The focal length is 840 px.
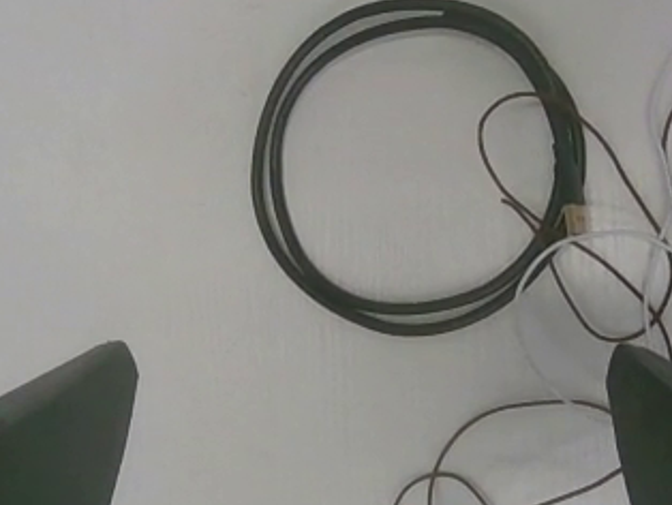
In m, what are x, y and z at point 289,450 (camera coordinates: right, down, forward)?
(-0.022, 0.096, 0.402)

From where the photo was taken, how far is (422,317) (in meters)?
0.380

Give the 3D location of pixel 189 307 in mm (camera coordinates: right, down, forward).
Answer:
(-74, 28, 424)

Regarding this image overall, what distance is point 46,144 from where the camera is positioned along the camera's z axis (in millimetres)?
460

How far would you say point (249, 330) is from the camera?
0.411m

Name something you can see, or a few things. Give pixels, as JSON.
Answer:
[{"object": "black coiled cable", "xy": [409, 167]}]

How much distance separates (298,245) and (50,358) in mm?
160

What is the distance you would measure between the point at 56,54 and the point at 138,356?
17.0cm

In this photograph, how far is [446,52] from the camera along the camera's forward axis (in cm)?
37.7

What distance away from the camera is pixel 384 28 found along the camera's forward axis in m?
0.381

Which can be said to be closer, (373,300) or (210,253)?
(373,300)

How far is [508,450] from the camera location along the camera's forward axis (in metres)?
0.363

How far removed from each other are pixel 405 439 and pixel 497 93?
0.162m

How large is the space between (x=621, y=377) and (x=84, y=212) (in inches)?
14.20

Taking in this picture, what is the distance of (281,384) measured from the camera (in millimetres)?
405

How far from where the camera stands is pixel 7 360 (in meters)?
0.467

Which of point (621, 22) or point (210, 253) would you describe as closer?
point (621, 22)

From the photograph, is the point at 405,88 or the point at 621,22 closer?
the point at 621,22
